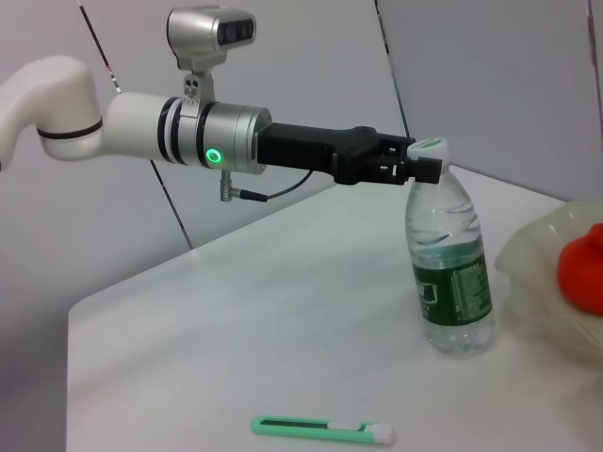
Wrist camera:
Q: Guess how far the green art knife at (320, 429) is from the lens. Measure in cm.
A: 45.3cm
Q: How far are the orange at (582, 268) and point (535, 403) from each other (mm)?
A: 128mm
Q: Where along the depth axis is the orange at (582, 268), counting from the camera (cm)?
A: 47.8cm
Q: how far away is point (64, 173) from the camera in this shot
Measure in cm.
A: 79.4cm
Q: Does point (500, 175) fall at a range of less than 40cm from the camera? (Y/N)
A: N
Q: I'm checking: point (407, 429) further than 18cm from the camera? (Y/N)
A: Y
